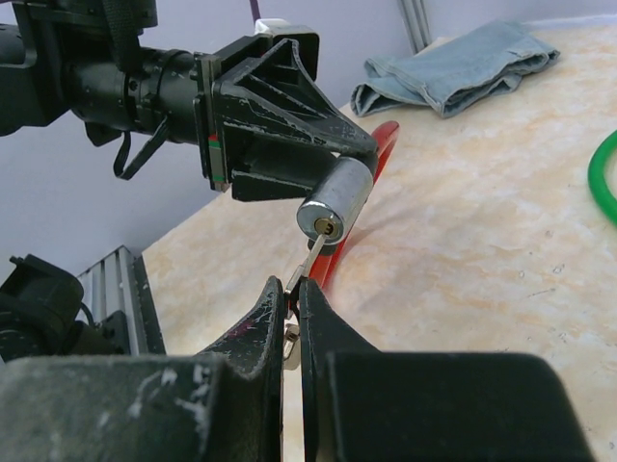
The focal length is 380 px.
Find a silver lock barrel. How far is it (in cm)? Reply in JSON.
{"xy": [331, 209], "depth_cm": 16.3}
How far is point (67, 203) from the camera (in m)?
0.622
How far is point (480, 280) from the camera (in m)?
0.305
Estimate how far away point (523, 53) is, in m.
0.468
